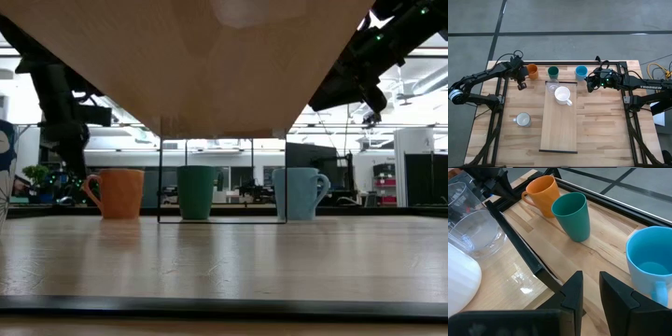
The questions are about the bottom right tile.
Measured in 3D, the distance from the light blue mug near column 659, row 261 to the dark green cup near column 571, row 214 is 19.0 cm.
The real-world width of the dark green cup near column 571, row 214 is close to 6.9 cm.
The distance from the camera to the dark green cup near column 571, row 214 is 30.3 cm.
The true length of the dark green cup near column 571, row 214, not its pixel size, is 11.5 cm.
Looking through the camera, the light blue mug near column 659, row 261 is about 28.1 cm away.
